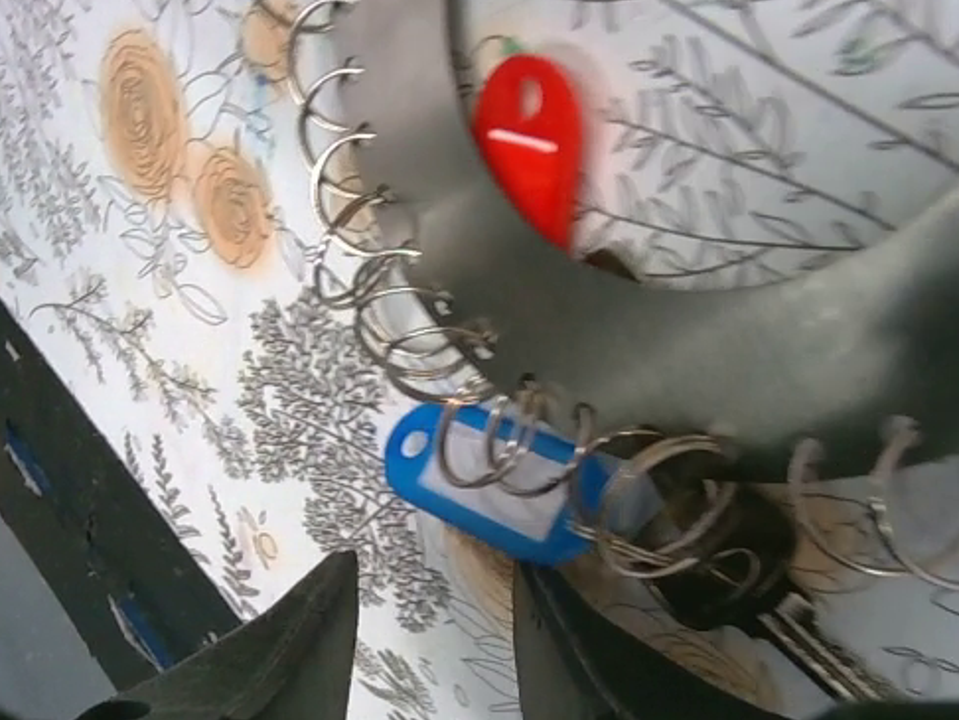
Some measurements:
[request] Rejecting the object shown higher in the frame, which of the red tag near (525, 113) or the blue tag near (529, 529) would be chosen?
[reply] the blue tag
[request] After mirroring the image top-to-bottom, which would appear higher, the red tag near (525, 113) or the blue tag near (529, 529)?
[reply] the blue tag
